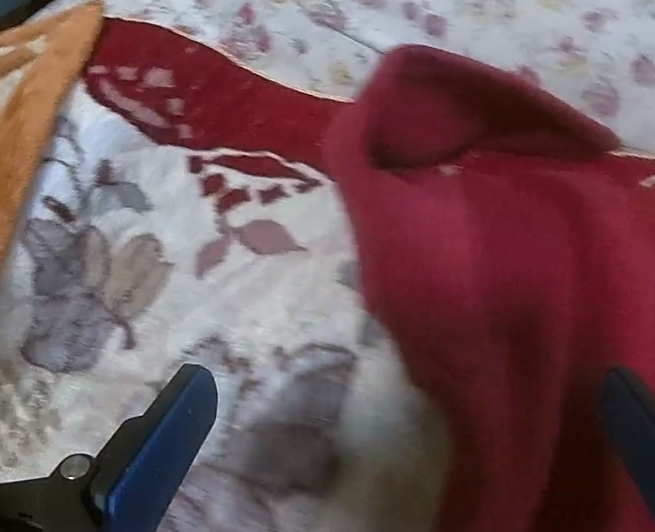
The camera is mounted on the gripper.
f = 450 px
Estimate the camera's range to the spot at [519, 221].
a) 46.6 centimeters b) 22.8 centimeters

b

Estimate depth: the spot at [298, 457].
a) 77.6 centimeters b) 37.2 centimeters c) 17.8 centimeters d) 161.7 centimeters

c

Measure the straight-line distance from the spot at [519, 221] to the spot at [63, 148].
a) 279.8 centimeters b) 32.6 centimeters c) 136.7 centimeters d) 66.8 centimeters

b

Find the depth of the spot at [364, 32].
a) 64.0 centimeters b) 107.6 centimeters c) 181.0 centimeters d) 38.0 centimeters

d

Say the depth of the spot at [45, 286].
a) 10.1 centimeters b) 26.4 centimeters c) 16.3 centimeters

b

In this picture, how far from the camera is the spot at [63, 148]?
a) 30.0 centimeters b) 14.4 centimeters c) 6.9 centimeters

a

